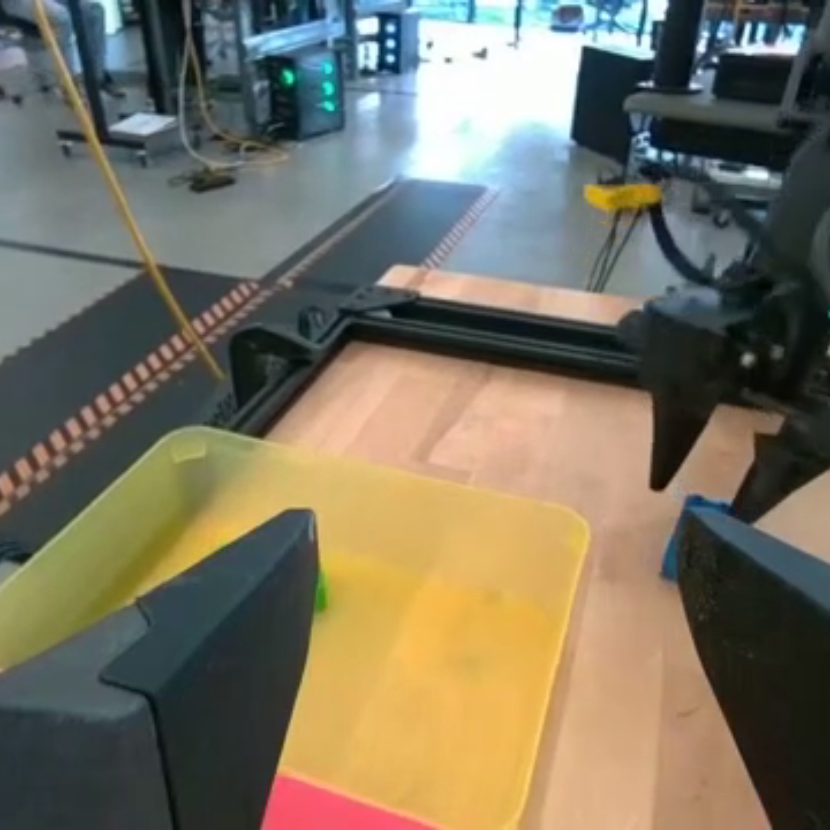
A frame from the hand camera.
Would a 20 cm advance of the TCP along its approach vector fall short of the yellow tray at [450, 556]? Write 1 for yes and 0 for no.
1
